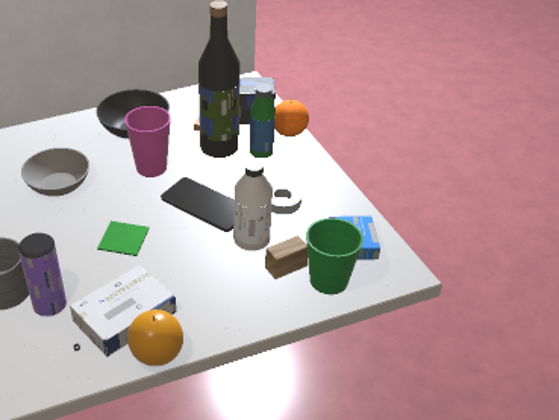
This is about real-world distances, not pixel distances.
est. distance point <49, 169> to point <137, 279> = 0.4 meters.
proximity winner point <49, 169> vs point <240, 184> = Point <240, 184>.
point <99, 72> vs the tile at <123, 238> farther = Point <99, 72>.
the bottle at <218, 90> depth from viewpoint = 1.3 meters.
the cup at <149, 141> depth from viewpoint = 1.3 meters.
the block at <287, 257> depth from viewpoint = 1.2 meters.
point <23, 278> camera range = 1.1 meters.
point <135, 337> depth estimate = 1.0 meters.
